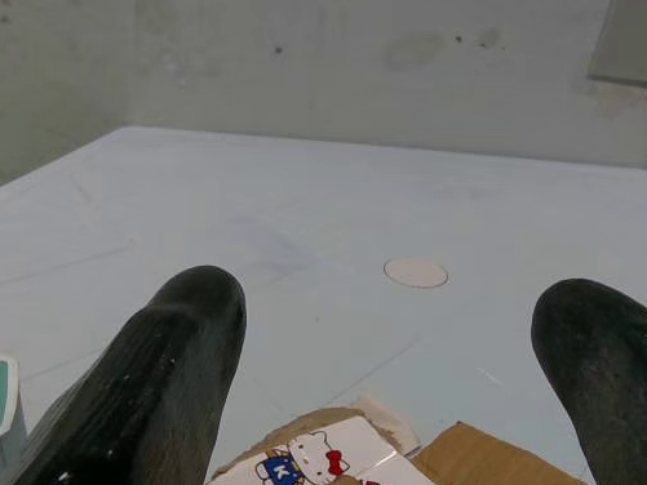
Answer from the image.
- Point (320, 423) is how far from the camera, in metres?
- 0.235 metres.
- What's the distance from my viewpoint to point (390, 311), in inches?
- 13.7 inches.
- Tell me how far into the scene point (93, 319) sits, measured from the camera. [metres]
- 0.320 metres.
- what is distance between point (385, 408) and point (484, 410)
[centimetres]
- 5.2 centimetres.
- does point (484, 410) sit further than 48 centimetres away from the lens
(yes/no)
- No.
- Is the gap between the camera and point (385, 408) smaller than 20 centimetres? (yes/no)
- No.
